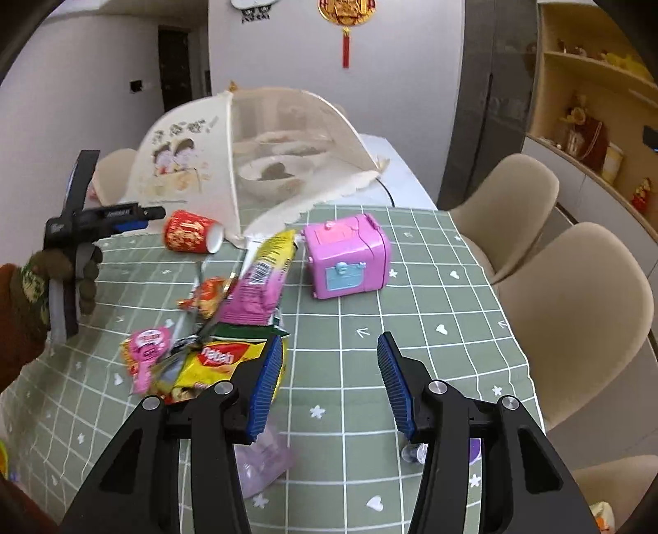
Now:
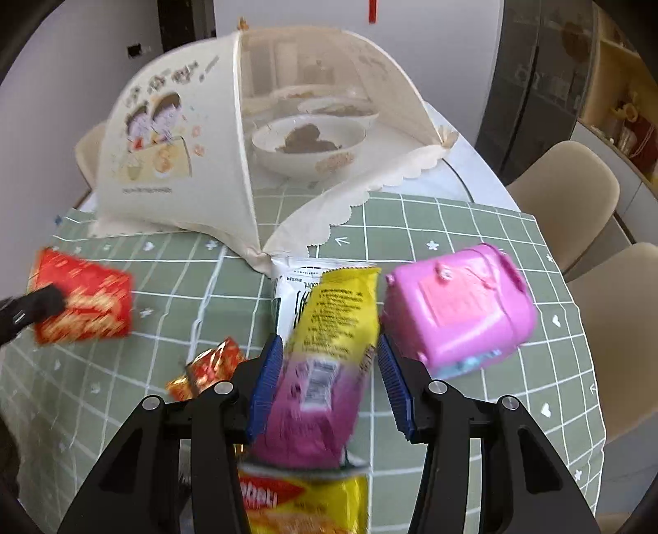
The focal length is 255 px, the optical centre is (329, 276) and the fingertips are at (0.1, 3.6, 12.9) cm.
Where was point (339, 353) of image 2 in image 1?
[271, 260]
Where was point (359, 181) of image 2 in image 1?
[308, 197]
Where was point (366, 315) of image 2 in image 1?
[287, 246]
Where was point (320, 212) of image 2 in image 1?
[279, 216]
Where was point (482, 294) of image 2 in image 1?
[349, 233]
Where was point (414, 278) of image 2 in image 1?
[312, 229]
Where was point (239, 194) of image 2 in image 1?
[230, 204]
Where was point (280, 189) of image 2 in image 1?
[257, 206]
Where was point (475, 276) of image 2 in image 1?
[346, 225]
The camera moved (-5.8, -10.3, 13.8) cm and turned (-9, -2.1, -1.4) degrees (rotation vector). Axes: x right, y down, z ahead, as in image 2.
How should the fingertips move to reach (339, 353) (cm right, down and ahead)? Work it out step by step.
Same point in image 1: (271, 260)
Lens distortion: small
Corrected for the turn = (271, 260) rotated by (9, 2.1, 1.4) degrees = (280, 218)
Disparity in y = 218 - 353 = -135 px
Pixels from centre = 218 - 276 = -58 px
Depth = (focal length * move down - pixels from centre * move ahead) / disparity = (255 * (-10.3) - (-58) * 13.8) / (-135) = (-2626.5 - (-800.4)) / (-135) = -1826.1 / (-135) = 13.5 cm
Right of the camera = (x - centre x) * depth / focal length = (339 - 329) * 13.5 / 255 = 0.5 cm
Down from the camera = (y - centre y) * depth / focal length = (353 - 276) * 13.5 / 255 = 4.1 cm
Offset = (right, down, depth) - fingertips = (0.5, 4.1, 13.5) - (0.1, 3.6, 12.9) = (0.4, 0.5, 0.6) cm
Between the fingers? maybe
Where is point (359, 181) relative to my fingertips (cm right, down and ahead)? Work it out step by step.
Same point in image 1: (308, 197)
Lens distortion: too large to triangulate
Depth by eye ≈ 30.8 cm
Right of the camera ≈ 3.8 cm
Down from the camera ≈ -12.1 cm
Offset = (right, down, depth) - fingertips = (3.8, -12.1, 30.8) - (0.1, 3.6, 12.9) = (3.7, -15.7, 17.9) cm
Between the fingers? no
